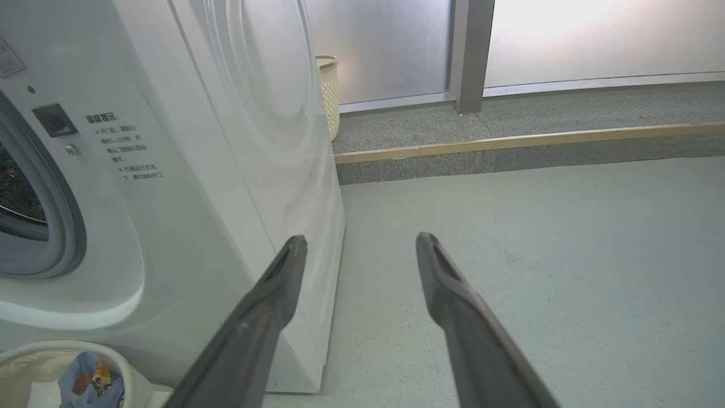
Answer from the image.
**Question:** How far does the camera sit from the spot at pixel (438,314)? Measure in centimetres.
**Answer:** around 8.5 centimetres

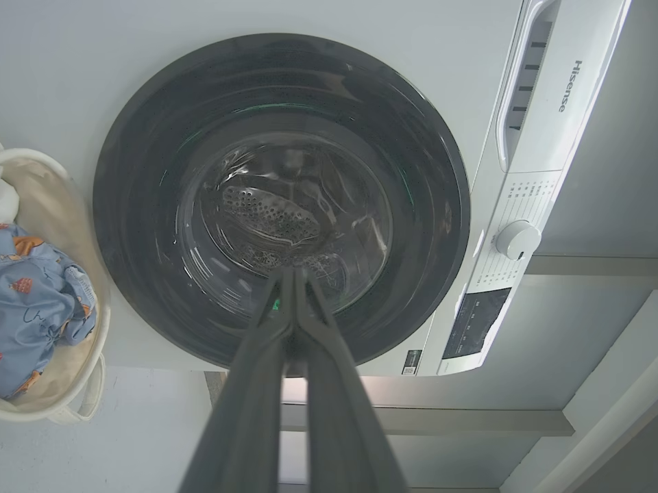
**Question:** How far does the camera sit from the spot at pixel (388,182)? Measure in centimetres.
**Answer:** around 45.2 centimetres

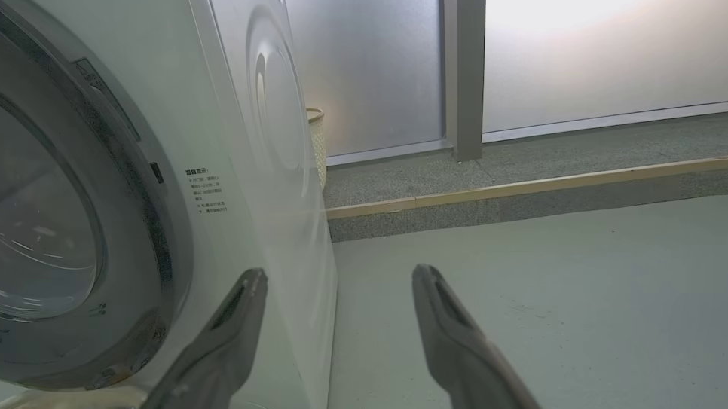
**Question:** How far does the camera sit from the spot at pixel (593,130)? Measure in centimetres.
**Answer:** around 140.3 centimetres

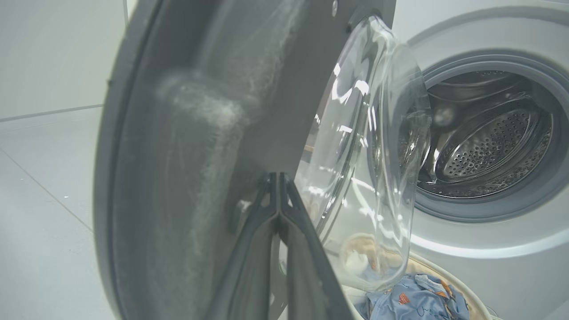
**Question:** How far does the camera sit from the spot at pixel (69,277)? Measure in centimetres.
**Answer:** around 56.2 centimetres

